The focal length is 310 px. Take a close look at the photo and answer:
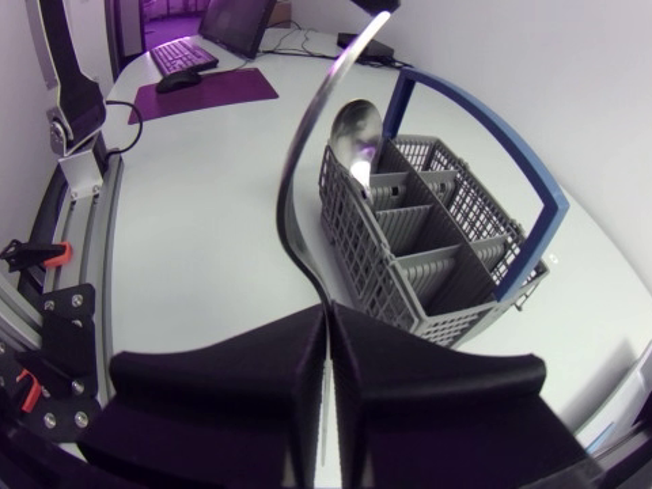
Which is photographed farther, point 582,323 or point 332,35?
point 332,35

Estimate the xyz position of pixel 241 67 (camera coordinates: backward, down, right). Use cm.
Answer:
(-78.0, -52.0, -25.5)

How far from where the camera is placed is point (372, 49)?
2.984 feet

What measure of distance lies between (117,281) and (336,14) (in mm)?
1582

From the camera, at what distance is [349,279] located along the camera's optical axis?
0.314 metres

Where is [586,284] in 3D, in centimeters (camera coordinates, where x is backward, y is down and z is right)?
(-37.7, 7.4, 43.2)

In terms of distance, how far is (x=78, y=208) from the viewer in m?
0.313

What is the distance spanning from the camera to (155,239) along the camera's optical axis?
0.348 metres

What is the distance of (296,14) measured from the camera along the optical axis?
1699 millimetres

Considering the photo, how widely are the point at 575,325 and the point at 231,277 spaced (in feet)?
1.532

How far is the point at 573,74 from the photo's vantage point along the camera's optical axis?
444mm

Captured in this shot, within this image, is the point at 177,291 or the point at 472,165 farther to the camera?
the point at 472,165

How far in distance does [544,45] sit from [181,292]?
0.871 m

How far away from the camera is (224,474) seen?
0.035 meters

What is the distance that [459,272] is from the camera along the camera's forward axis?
0.823 feet

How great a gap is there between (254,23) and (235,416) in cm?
101.4

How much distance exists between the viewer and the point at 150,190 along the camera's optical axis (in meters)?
0.403

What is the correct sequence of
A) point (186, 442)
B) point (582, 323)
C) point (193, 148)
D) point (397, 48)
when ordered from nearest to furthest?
1. point (186, 442)
2. point (582, 323)
3. point (193, 148)
4. point (397, 48)

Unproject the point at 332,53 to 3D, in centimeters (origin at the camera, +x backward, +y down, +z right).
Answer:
(-96.0, -68.5, 1.9)

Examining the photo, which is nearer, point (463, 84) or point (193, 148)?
point (193, 148)

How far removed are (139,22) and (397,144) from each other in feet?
15.416

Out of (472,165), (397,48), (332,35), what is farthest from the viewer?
(332,35)

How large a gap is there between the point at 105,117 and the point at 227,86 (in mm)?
428
